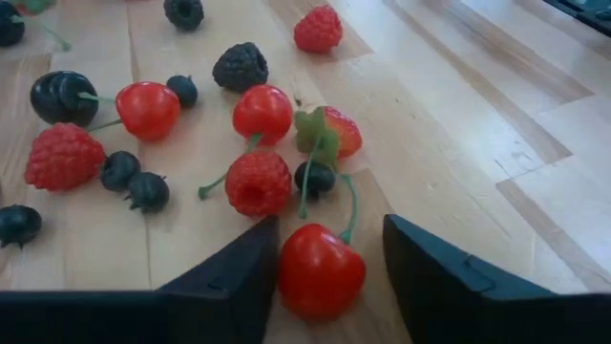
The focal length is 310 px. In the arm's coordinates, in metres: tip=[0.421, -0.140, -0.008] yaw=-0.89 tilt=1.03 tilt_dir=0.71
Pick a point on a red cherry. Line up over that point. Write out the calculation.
Red cherry: pixel (286, 272)
Spot straight below the gripper: (335, 232)
Error right in the picture ≈ -0.015 m
Error up in the picture ≈ -0.021 m
Picture right, in the arm's axes = (cos(yaw), sin(yaw)) = (cos(-0.89), sin(-0.89)) = (0.629, -0.777)
Picture up, in the arm's axes = (-sin(yaw), cos(yaw)) = (0.777, 0.629)
Move = error right × picture right + error up × picture up = -0.015 × (0.629, -0.777) + (-0.021) × (0.777, 0.629) = (-0.026, -0.002) m
Goal = tip + move = (0.421, -0.140) + (-0.026, -0.002) = (0.395, -0.142) m
Distance to move = √((-0.026)² + (-0.002)²) = 0.026 m
Lined up already (within 0.02 m)? 0.026 ≥ 0.02, so no
